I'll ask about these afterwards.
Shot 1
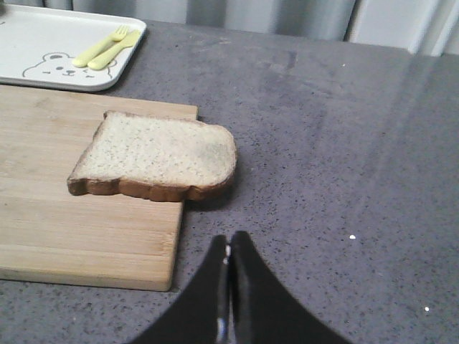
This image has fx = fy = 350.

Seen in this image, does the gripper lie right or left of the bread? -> Right.
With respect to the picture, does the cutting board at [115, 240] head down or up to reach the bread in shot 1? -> Up.
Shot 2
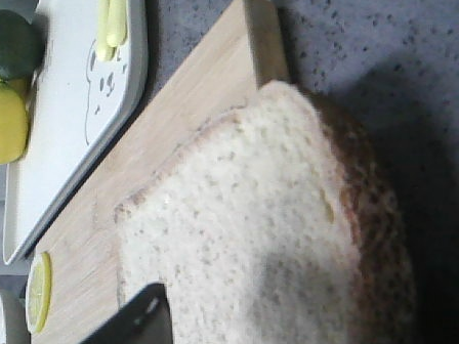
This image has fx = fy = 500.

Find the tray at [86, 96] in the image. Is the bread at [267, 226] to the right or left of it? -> Right.
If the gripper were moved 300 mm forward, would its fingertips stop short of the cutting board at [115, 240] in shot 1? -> No.
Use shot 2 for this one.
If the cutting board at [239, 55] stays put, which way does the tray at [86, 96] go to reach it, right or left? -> Right.
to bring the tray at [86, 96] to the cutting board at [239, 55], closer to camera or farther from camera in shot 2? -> Closer.
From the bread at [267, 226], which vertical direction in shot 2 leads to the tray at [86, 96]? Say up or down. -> Up.
